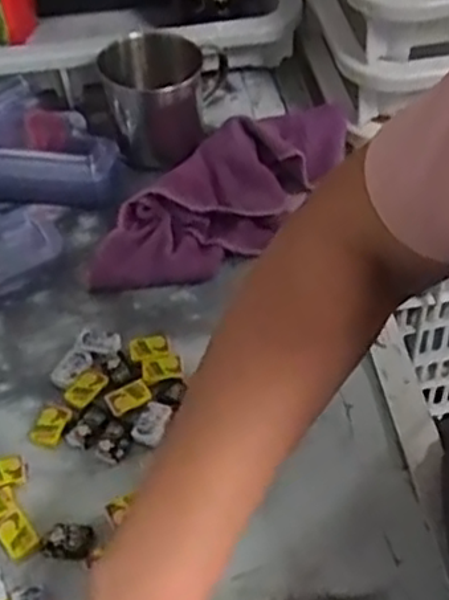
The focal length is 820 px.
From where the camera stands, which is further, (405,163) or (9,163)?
(9,163)

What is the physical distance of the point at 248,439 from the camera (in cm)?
38.0

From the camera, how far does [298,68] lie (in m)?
0.731

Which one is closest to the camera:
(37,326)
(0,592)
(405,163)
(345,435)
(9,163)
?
(405,163)

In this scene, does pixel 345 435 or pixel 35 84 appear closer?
pixel 345 435

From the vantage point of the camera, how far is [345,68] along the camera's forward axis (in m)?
0.638

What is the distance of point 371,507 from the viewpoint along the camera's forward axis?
1.584ft

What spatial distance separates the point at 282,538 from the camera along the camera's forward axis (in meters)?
0.471

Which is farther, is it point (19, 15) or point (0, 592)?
point (19, 15)

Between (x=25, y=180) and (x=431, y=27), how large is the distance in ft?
1.097

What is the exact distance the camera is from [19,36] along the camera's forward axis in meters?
0.715

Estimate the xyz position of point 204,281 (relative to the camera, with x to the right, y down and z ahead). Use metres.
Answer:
(-0.014, -0.014, 0.594)

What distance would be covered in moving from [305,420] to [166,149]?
13.19 inches

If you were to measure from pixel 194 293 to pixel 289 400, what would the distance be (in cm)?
21.4

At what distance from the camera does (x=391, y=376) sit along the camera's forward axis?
53.1 cm

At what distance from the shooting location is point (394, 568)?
458 mm

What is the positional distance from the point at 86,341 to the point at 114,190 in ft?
0.476

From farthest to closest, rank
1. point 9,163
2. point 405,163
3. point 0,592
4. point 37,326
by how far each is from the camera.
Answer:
point 9,163, point 37,326, point 0,592, point 405,163

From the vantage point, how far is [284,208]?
2.074 feet

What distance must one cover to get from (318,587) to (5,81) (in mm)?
474

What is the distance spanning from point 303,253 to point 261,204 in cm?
23.0

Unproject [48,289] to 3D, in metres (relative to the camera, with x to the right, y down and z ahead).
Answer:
(-0.126, -0.008, 0.599)

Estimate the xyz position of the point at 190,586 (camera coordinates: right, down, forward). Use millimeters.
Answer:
(-14, 121, 357)
